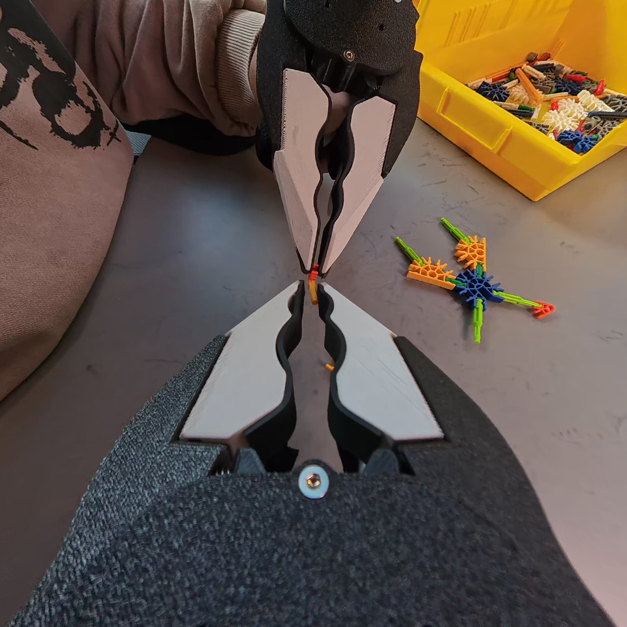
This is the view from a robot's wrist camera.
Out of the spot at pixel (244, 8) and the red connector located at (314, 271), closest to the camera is the red connector located at (314, 271).
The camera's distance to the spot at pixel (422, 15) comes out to 24.8 cm.
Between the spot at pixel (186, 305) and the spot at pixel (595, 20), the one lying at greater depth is the spot at pixel (595, 20).
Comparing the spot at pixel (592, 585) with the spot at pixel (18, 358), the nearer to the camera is the spot at pixel (592, 585).
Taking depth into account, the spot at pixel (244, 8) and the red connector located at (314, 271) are 21.5 cm apart.
